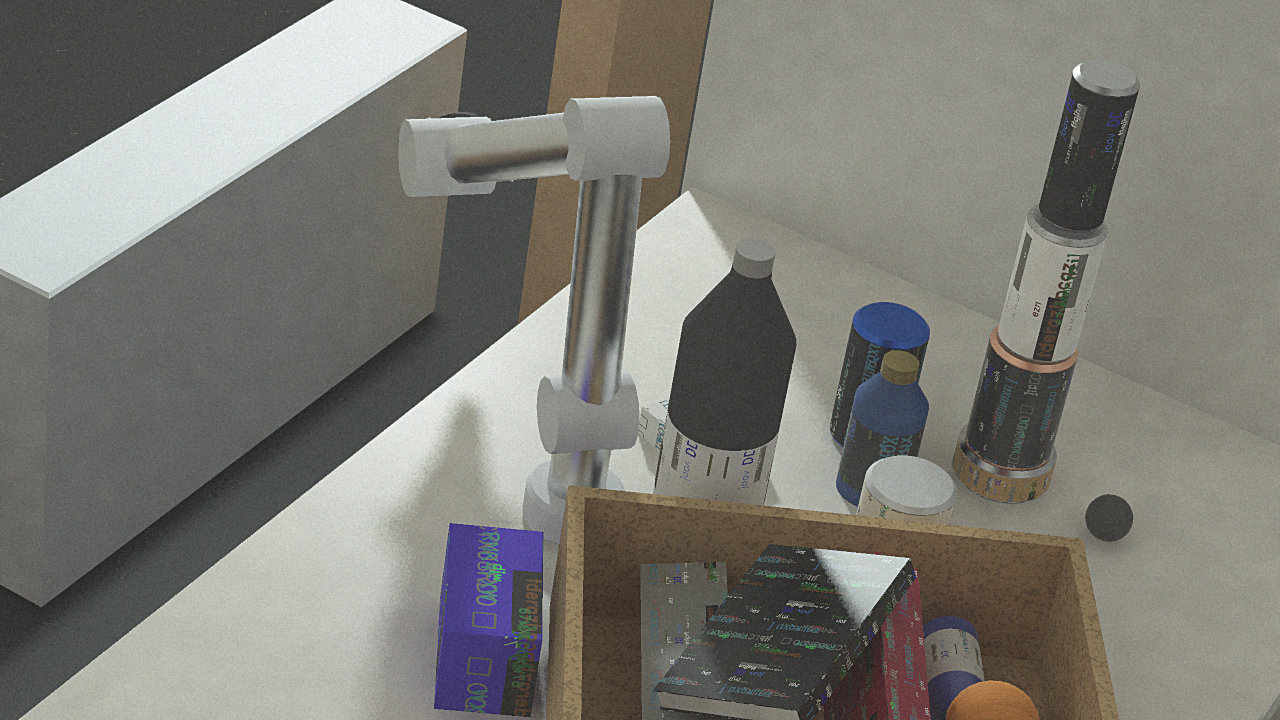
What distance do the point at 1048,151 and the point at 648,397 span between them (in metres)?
0.420

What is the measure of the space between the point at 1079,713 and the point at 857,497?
0.352 m

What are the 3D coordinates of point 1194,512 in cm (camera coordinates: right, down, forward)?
(47.5, 13.1, 253.9)

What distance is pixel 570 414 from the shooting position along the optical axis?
91.27 inches

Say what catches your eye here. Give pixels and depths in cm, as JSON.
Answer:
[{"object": "can", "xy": [1088, 145], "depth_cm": 231.9}]

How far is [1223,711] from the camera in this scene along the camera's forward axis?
2332 millimetres

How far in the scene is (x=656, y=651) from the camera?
218.5 cm

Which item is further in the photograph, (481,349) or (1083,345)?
(481,349)

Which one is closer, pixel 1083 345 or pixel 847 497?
pixel 847 497

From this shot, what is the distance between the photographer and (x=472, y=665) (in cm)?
218.6

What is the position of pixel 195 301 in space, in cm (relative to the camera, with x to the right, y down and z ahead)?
(-49.8, -6.6, 332.5)

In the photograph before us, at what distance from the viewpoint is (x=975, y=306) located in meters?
2.744

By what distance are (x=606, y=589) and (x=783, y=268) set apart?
0.553 meters

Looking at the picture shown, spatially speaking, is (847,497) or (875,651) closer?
(875,651)

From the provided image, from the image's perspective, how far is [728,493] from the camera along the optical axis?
7.499ft

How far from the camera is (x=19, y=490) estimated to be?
323.1cm

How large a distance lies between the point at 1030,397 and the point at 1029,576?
20.3 centimetres

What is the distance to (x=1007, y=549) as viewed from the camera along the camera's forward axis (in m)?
2.280
